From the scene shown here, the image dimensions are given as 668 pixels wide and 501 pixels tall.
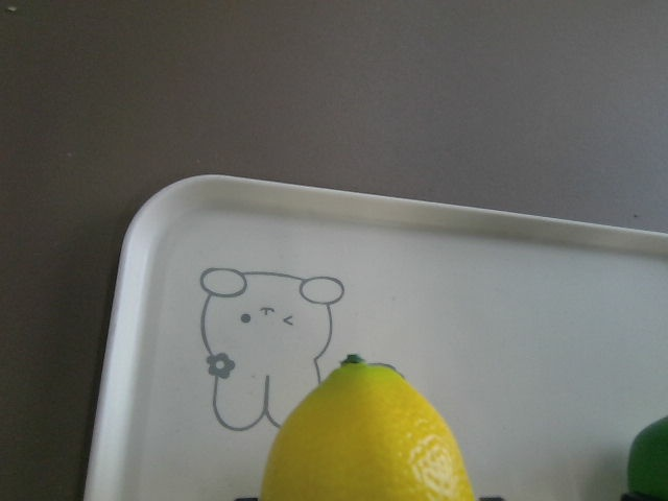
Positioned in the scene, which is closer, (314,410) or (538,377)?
(314,410)

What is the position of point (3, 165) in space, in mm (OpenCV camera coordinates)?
(-131, -35, 191)

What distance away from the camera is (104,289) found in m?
0.189

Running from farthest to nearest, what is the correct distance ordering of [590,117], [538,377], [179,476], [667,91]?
1. [667,91]
2. [590,117]
3. [538,377]
4. [179,476]

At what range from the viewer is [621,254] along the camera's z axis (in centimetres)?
25.3

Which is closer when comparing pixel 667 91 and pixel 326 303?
pixel 326 303

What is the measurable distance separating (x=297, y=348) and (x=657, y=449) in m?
0.145

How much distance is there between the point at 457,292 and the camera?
0.739ft

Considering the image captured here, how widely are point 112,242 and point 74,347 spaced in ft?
0.138

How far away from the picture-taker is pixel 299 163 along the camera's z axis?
8.78 inches

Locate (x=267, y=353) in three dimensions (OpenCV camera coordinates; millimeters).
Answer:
(-27, 41, 197)

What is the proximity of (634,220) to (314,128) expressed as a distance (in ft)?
0.591

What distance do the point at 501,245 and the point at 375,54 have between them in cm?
11.6

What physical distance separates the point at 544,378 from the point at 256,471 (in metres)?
0.136

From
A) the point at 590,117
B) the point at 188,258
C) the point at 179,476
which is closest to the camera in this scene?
the point at 179,476

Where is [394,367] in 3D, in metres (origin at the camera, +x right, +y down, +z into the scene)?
(0.026, 0.049, 0.208)

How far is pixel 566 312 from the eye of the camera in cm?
23.7

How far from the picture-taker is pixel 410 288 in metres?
0.220

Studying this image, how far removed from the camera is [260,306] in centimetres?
20.1

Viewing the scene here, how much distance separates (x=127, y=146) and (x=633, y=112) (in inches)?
10.86

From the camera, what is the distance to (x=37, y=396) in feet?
0.571

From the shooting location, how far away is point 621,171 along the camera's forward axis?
0.270 m

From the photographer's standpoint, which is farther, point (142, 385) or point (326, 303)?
point (326, 303)
